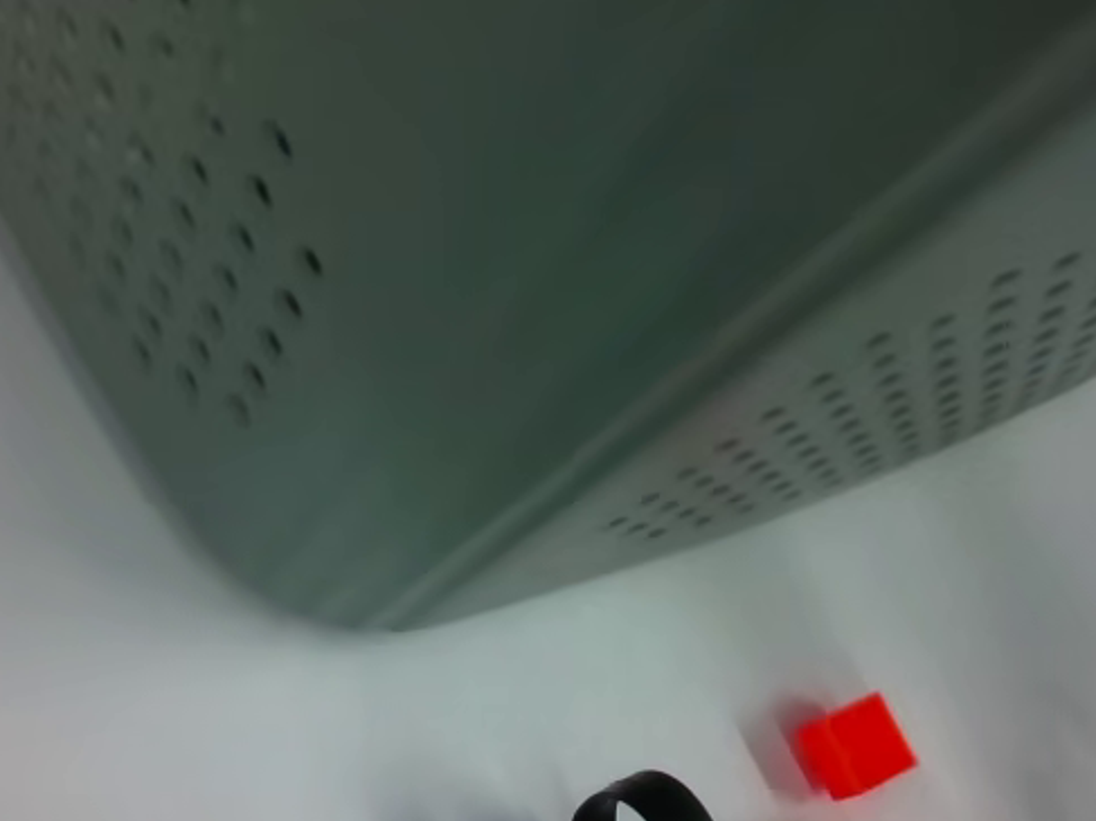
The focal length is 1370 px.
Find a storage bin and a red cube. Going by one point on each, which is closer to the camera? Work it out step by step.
Storage bin: pixel (566, 264), depth ≈ 13.3 cm
Red cube: pixel (854, 743), depth ≈ 26.7 cm
Depths: 13.3 < 26.7
Closer to the camera: storage bin
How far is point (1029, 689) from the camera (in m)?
0.300
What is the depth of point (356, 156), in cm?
14.5
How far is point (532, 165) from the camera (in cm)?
12.7
